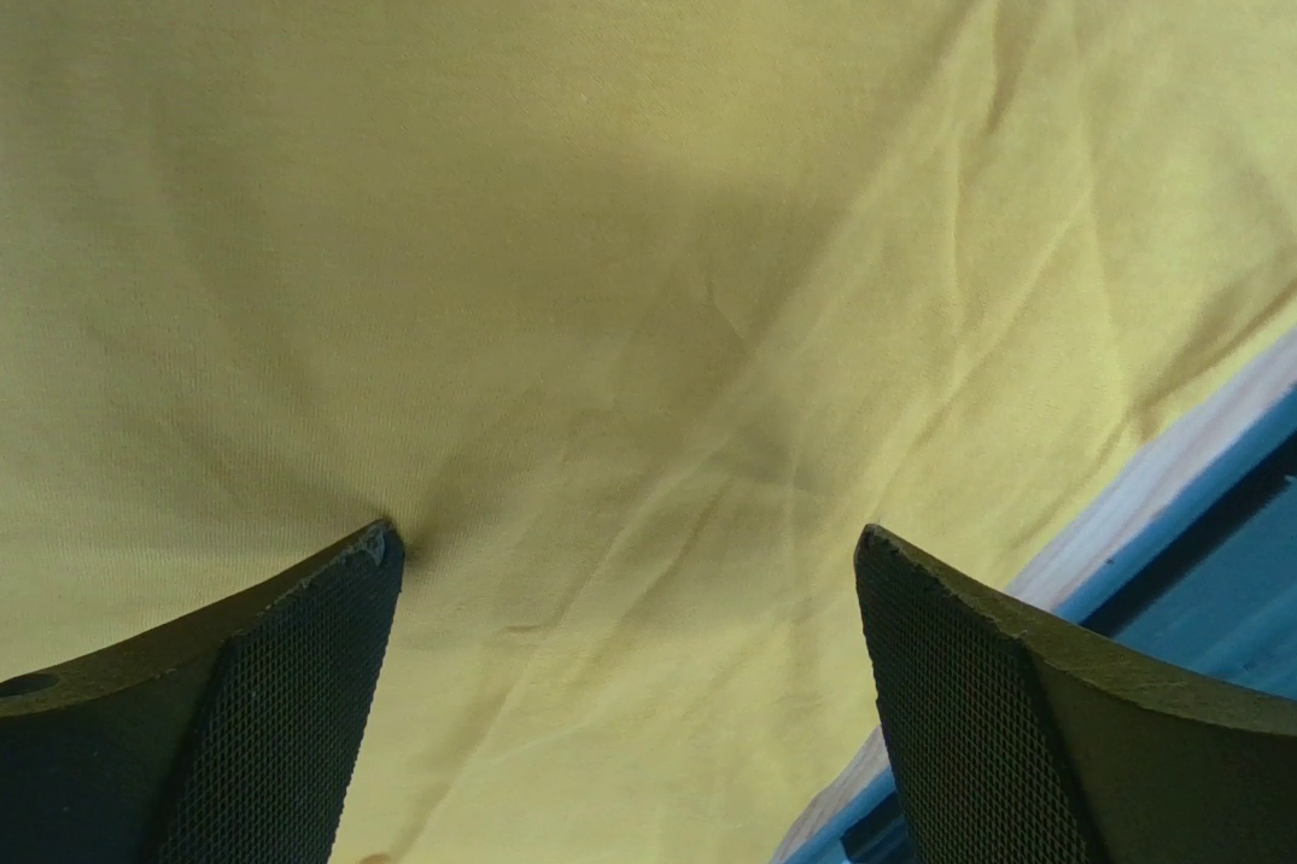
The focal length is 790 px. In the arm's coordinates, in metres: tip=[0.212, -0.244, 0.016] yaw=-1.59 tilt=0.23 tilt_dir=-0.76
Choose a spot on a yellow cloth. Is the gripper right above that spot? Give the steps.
Yellow cloth: at (637, 287)
Where the gripper would land: (618, 504)
Gap right in the image ≈ 0.003 m
Gap up in the image ≈ 0.049 m
Image right, in the arm's axes = (cos(yaw), sin(yaw)) = (cos(-1.59), sin(-1.59)) = (-0.019, -1.000)
Image up, in the arm's axes = (-sin(yaw), cos(yaw)) = (1.000, -0.019)
Move = gap right × image right + gap up × image up = 0.003 × (-0.019, -1.000) + 0.049 × (1.000, -0.019) = (0.049, -0.004) m
Goal = tip + move = (0.212, -0.244) + (0.049, -0.004) = (0.261, -0.248) m
Length of the move = √(0.049² + (-0.004)²) = 0.049 m
Lined up (within 0.02 m)? 0.049 ≥ 0.02, so no
